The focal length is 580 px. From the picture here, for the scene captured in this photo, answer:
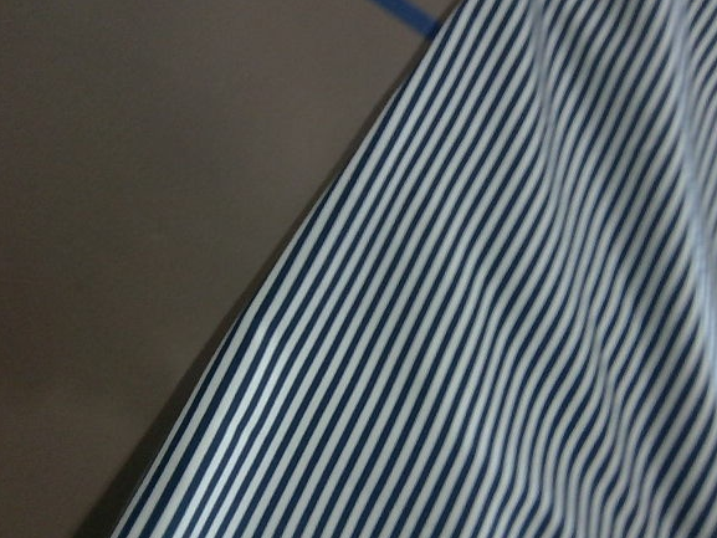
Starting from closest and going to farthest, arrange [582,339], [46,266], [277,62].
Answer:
1. [46,266]
2. [277,62]
3. [582,339]

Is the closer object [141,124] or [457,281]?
[141,124]

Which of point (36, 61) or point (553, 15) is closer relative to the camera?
point (36, 61)

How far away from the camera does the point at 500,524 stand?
23.6 centimetres

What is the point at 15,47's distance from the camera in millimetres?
203

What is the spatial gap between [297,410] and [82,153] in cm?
12.2

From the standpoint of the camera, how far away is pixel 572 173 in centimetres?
25.6

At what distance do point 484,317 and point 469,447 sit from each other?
5.3 centimetres

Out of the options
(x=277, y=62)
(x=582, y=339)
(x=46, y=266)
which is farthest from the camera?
(x=582, y=339)

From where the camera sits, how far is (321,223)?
0.730 feet

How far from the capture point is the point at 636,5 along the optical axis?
0.861 ft

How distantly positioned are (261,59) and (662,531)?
0.261 meters

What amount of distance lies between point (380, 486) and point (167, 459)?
0.266 ft

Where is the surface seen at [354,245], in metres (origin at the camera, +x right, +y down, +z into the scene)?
(-0.001, -0.009, 0.226)

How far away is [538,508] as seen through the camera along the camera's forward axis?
0.790ft

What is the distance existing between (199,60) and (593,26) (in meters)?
0.173

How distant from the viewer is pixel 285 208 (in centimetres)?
22.2

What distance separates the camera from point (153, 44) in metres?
0.215

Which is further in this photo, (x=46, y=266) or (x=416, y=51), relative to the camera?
(x=416, y=51)

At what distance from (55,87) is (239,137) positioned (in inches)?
2.61

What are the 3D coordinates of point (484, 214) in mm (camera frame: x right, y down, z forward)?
(52, -23, 243)

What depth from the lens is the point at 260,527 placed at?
211 millimetres

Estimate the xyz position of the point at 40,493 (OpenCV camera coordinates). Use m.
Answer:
(-0.107, 0.076, 0.192)
